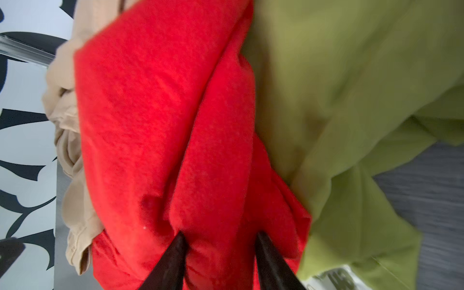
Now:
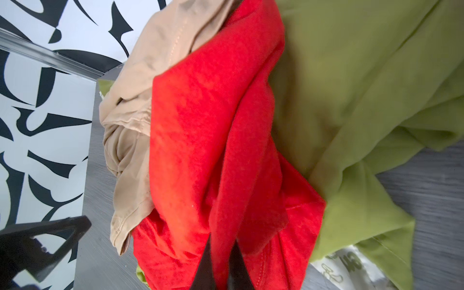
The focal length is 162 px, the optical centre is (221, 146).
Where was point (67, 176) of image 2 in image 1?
[35, 179]
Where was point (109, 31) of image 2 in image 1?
[61, 7]
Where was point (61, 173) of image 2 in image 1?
[28, 175]
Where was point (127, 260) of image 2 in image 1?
hidden
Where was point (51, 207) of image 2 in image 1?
[20, 214]
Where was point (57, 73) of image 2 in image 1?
[10, 61]
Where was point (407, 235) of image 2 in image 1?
[411, 253]
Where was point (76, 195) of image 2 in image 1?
[48, 199]
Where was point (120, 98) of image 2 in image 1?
[62, 88]
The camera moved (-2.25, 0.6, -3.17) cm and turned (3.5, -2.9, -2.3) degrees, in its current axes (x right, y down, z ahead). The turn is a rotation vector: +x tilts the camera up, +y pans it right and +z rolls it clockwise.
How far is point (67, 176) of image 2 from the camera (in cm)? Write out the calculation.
Same point in image 1: (35, 179)
Lens distortion: small
Without the rotation = (35, 179) rotated by (-3.5, 2.9, 2.3) degrees = (50, 180)
Shift in x = 50 - 67 = -17 px
Pixels from centre = 50 - 221 = -171 px
Depth = (focal length · move right - pixels from centre · move ahead) / shift = (162 · (-2.25) - (-171) · (-3.17)) / (-17) = (-364.5 - 542.07) / (-17) = -906.57 / (-17) = 53.3 cm
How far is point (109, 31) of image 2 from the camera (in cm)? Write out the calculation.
Same point in image 1: (61, 7)
Lens distortion: small, but non-square pixels can throw off triangulation
Estimated depth ≈ 35.6 cm
